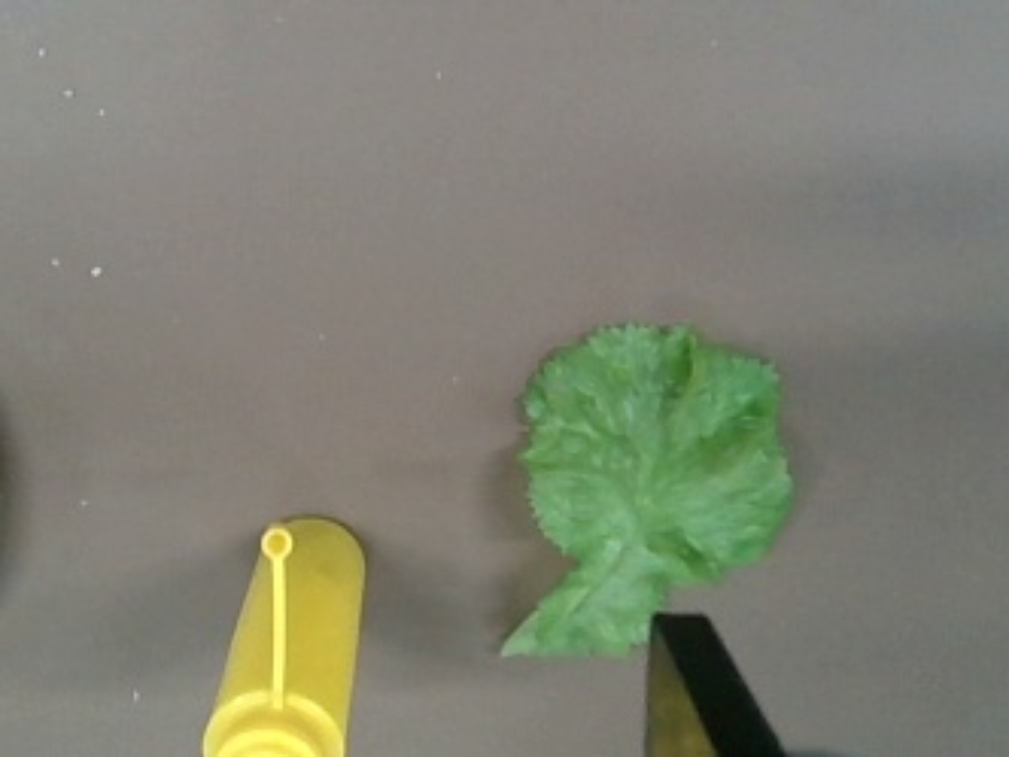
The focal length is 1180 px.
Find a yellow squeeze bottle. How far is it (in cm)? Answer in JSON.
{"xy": [278, 731], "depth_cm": 38.1}
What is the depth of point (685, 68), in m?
0.48
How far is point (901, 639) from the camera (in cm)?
52.5
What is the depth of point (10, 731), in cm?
54.9
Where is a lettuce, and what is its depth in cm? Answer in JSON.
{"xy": [657, 463], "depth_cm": 50.2}
